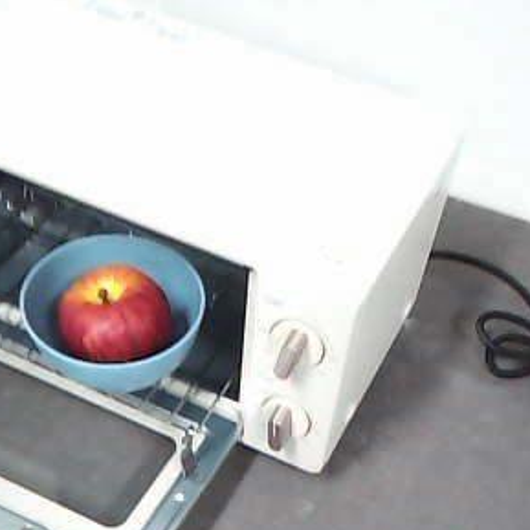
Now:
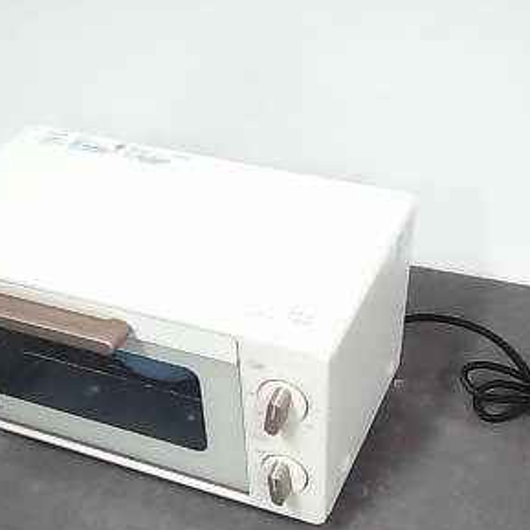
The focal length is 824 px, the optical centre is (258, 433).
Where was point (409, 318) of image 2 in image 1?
[431, 256]
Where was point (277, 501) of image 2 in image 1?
[275, 446]
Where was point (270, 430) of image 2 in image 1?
[279, 372]
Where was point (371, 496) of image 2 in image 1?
[369, 445]
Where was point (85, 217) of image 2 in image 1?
[93, 100]
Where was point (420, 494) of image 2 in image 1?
[421, 448]
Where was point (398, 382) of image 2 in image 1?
[409, 322]
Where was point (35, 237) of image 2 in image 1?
[35, 117]
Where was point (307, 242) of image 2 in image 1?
[343, 164]
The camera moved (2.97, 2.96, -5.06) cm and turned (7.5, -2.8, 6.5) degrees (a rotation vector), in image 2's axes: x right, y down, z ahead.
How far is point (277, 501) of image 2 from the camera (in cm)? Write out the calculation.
Same point in image 1: (275, 446)
Lens distortion: small
Corrected for the turn = (275, 446) rotated by (-7.5, 2.8, -6.5) degrees = (323, 550)
Parallax in y = 550 − 501 = 49 px
Pixels from centre = 550 − 433 = 117 px
Depth = (focal length × move down − pixels from centre × move ahead) / parallax = (824 × 2.96 − 117 × (-5.06)) / 49 = (2439.04 − (-592.02)) / 49 = 3031.06 / 49 = 61.9 cm
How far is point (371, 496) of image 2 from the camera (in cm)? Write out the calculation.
Same point in image 1: (369, 445)
Lens distortion: small
Corrected for the turn = (369, 445) rotated by (-7.5, 2.8, -6.5) degrees = (418, 539)
Parallax in x = 418 − 371 = 47 px
Pixels from centre = 418 − 258 = 160 px
Depth = (focal length × move right − pixels from centre × move ahead) / parallax = (824 × 2.97 − 160 × (-5.06)) / 47 = (2447.28 − (-809.6)) / 47 = 3256.88 / 47 = 69.3 cm
